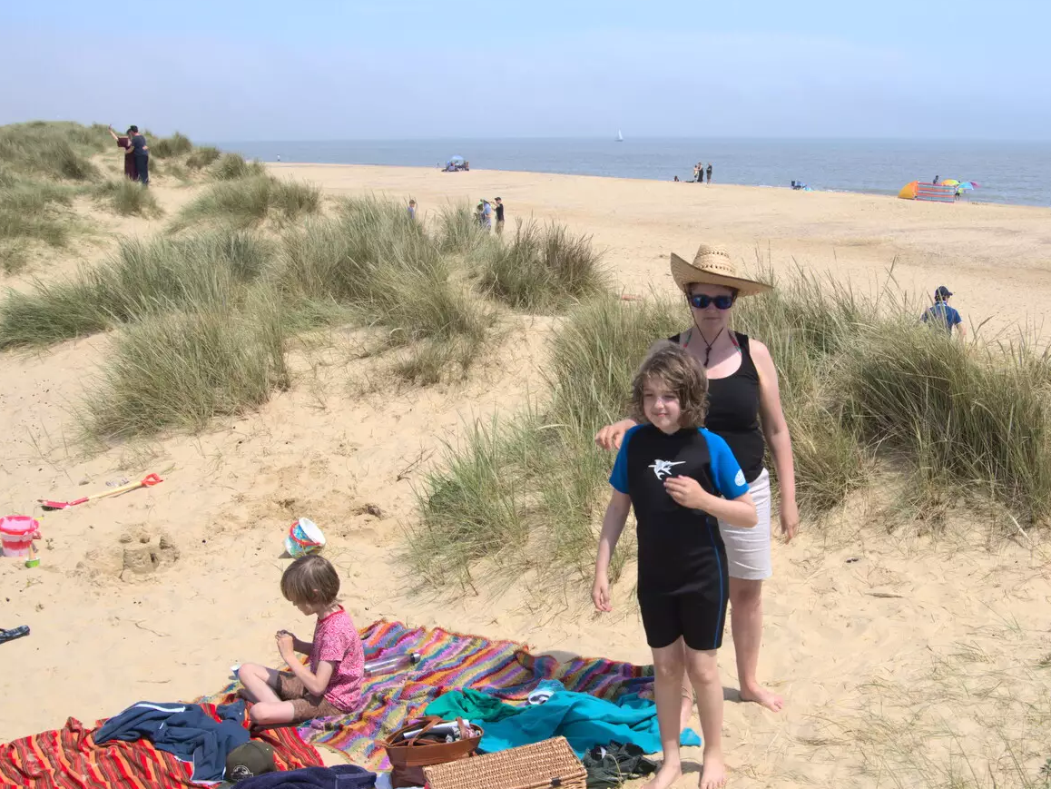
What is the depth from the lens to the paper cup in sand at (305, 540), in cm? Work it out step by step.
Edges: (284, 548), (323, 533)
Real span across the line of sight ≈ 25.9 cm
Span in the image = sqrt((323 - 284)^2 + (548 - 533)^2) = 42 px
Focal length ≈ 980 px
Depth = focal length * real span / span in the image = 980 * 25.9 / 42 = 604.3 cm
